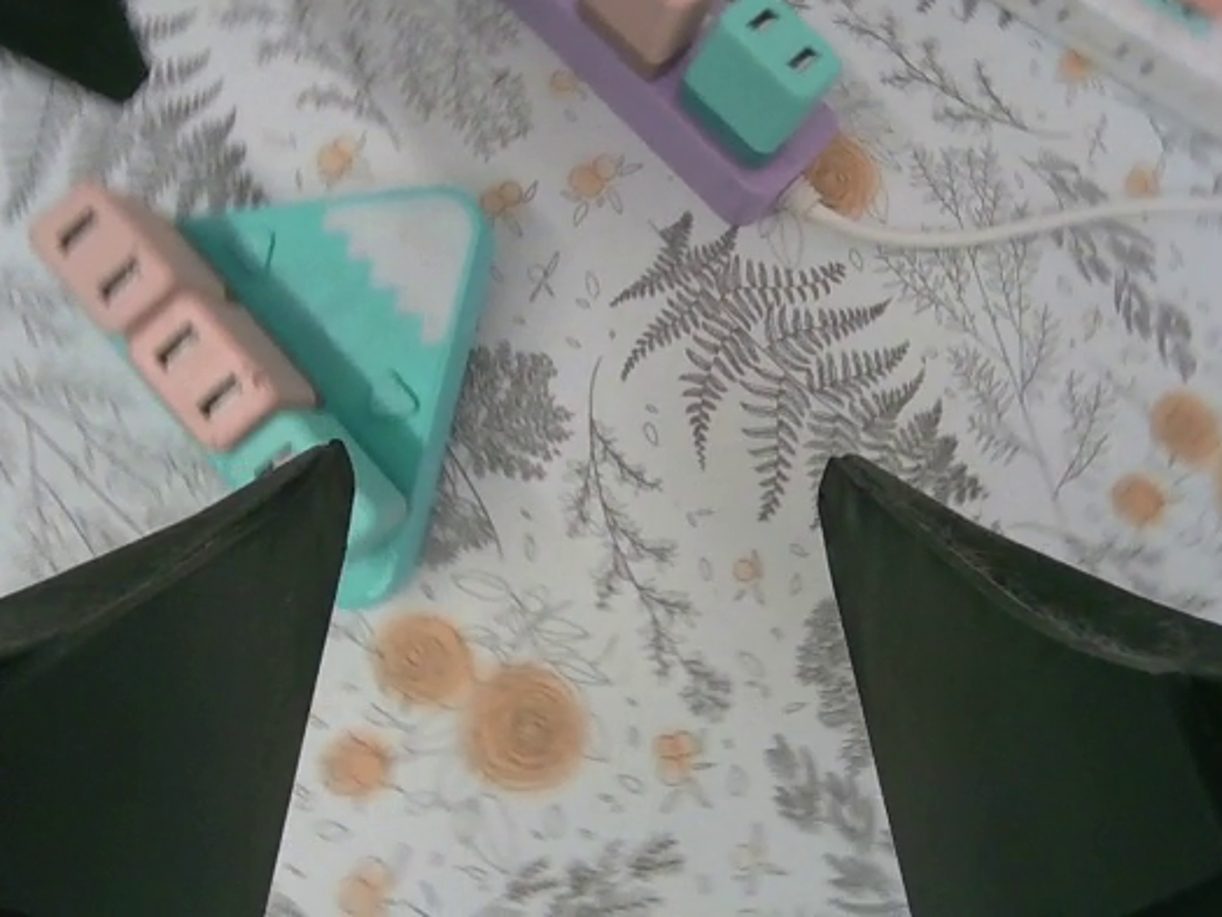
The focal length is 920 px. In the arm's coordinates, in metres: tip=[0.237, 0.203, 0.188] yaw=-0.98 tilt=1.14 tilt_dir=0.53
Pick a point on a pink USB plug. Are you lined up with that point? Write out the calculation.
Pink USB plug: at (204, 355)
Where the gripper would land if it went straight down: (520, 540)
Gap right in the image ≈ -0.089 m
Gap up in the image ≈ 0.041 m
Image right, in the arm's axes = (cos(yaw), sin(yaw)) = (cos(-0.98), sin(-0.98)) = (0.557, -0.830)
Image up, in the arm's axes = (-sin(yaw), cos(yaw)) = (0.830, 0.557)
Move = gap right × image right + gap up × image up = -0.089 × (0.557, -0.830) + 0.041 × (0.830, 0.557) = (-0.016, 0.097) m
Target = tip + move = (0.237, 0.203) + (-0.016, 0.097) = (0.221, 0.300) m
Distance to move = √((-0.016)² + 0.097²) = 0.098 m
Lined up (within 0.02 m)? 0.098 ≥ 0.02, so no
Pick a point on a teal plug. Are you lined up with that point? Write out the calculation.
Teal plug: at (763, 66)
Where the gripper would land if it went straight down: (520, 540)
Gap right in the image ≈ 0.066 m
Gap up in the image ≈ 0.142 m
Image right, in the arm's axes = (cos(yaw), sin(yaw)) = (cos(-0.98), sin(-0.98)) = (0.557, -0.830)
Image up, in the arm's axes = (-sin(yaw), cos(yaw)) = (0.830, 0.557)
Move = gap right × image right + gap up × image up = 0.066 × (0.557, -0.830) + 0.142 × (0.830, 0.557) = (0.155, 0.024) m
Target = tip + move = (0.237, 0.203) + (0.155, 0.024) = (0.392, 0.227) m
Distance to move = √(0.155² + 0.024²) = 0.157 m
Lined up (within 0.02 m)? 0.157 ≥ 0.02, so no
